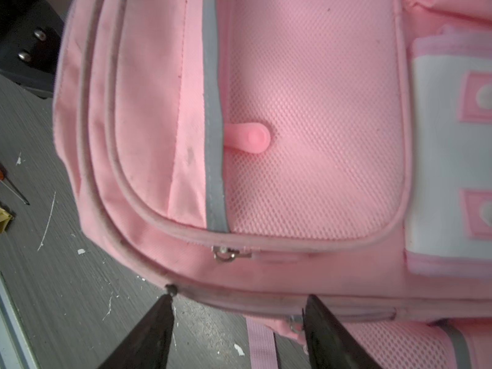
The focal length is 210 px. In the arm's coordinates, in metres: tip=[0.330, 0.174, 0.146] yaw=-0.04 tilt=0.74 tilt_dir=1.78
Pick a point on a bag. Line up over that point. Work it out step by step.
Bag: at (319, 144)
Where the gripper would land: (267, 267)
Error right in the picture ≈ 0.041 m
Error up in the picture ≈ 0.069 m
Picture right, in the arm's axes = (cos(yaw), sin(yaw)) = (cos(-0.04), sin(-0.04)) = (0.999, -0.040)
Picture up, in the arm's axes = (-sin(yaw), cos(yaw)) = (0.040, 0.999)
Move = error right × picture right + error up × picture up = 0.041 × (0.999, -0.040) + 0.069 × (0.040, 0.999) = (0.044, 0.067) m
Goal = tip + move = (0.330, 0.174) + (0.044, 0.067) = (0.374, 0.241) m
Length of the move = √(0.044² + 0.067²) = 0.080 m
Lined up to begin with (within 0.02 m)? 0.080 ≥ 0.02, so no
